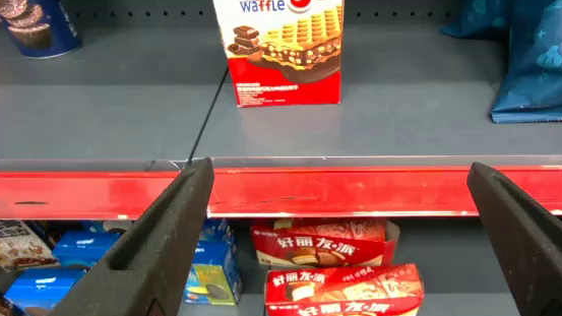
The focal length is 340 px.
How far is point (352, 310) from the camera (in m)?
0.54
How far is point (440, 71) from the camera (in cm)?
37.1
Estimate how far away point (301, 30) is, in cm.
29.1
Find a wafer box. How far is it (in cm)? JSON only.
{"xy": [282, 32], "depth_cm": 29.0}
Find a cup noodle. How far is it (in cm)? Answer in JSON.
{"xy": [339, 299], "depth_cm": 52.1}
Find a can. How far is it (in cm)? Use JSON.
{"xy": [40, 28], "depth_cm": 37.4}
